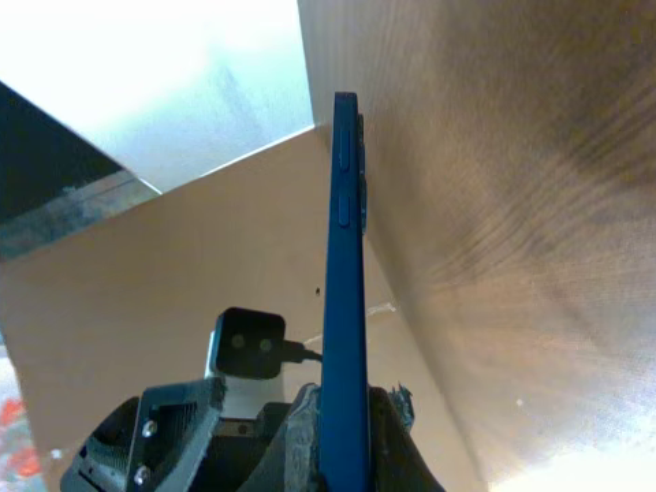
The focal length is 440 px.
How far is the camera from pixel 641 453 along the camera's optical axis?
23.5 cm

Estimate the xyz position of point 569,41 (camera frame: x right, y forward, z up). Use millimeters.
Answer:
(92, 162, 78)

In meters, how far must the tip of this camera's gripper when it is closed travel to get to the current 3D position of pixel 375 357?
0.84

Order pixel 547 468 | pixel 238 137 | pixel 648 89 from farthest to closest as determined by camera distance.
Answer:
1. pixel 238 137
2. pixel 547 468
3. pixel 648 89

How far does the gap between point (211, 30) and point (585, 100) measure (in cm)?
52.8

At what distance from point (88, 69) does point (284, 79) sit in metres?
0.30

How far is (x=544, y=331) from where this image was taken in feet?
0.95

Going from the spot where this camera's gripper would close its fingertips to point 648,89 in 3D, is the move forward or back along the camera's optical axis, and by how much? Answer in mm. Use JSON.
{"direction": "forward", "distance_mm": 43}

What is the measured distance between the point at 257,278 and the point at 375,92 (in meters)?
0.57

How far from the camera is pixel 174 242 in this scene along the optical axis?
95.0 cm

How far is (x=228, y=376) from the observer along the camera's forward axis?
0.940ft

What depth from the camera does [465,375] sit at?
0.58 metres

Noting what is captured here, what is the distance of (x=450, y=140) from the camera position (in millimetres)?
308

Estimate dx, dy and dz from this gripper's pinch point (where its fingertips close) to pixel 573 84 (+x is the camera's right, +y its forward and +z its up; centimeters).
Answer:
(9.2, 7.5, 9.9)

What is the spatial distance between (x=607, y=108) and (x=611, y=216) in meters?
0.05

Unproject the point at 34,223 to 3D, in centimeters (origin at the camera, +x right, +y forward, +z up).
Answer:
(-62.0, 97.1, 4.8)

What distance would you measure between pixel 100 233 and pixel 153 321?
0.22m

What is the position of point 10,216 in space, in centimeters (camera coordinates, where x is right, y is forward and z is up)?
(-65.7, 95.0, 6.1)

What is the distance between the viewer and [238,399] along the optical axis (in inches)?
11.22

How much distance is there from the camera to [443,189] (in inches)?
14.24

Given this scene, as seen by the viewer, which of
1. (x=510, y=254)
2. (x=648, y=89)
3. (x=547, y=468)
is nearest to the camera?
(x=648, y=89)

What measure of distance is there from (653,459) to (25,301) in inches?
42.83

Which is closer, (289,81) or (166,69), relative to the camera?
(166,69)

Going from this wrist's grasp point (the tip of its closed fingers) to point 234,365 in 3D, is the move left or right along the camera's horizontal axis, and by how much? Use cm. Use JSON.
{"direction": "left", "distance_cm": 6.5}

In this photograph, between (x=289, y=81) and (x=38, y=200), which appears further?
(x=38, y=200)

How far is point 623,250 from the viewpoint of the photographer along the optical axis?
0.596ft

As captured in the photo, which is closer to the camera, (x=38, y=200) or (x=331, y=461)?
(x=331, y=461)
